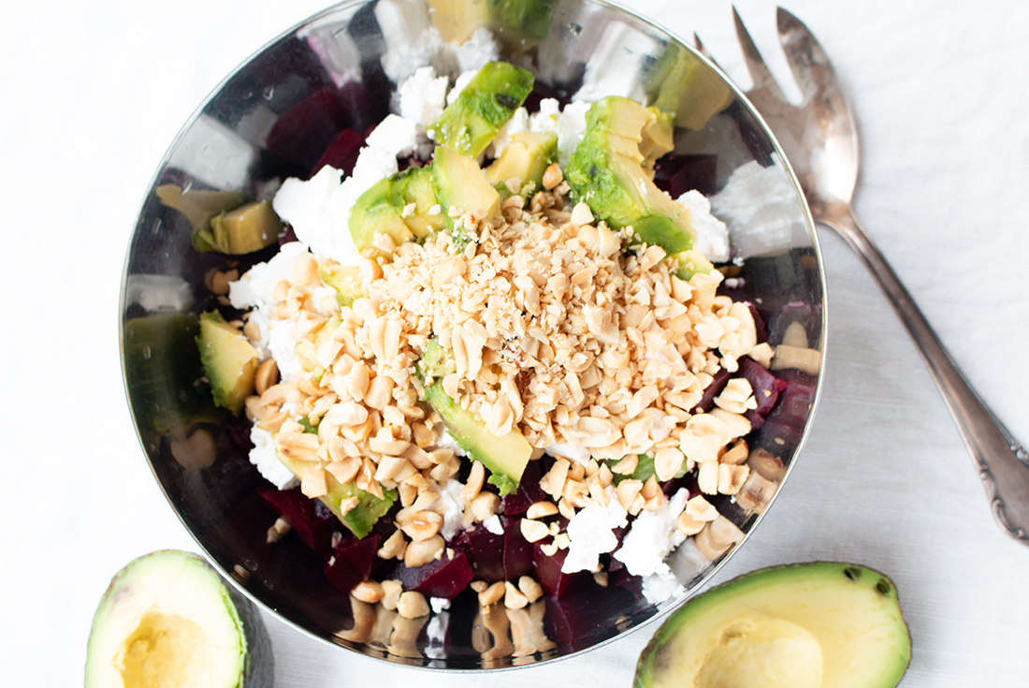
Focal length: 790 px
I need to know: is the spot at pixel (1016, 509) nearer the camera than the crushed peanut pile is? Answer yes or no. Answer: No
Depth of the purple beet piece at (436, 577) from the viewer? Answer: Looks like 26.9 cm.
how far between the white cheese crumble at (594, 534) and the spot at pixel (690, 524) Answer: ~3.4 cm
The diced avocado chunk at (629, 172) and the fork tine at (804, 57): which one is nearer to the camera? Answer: That's the diced avocado chunk.
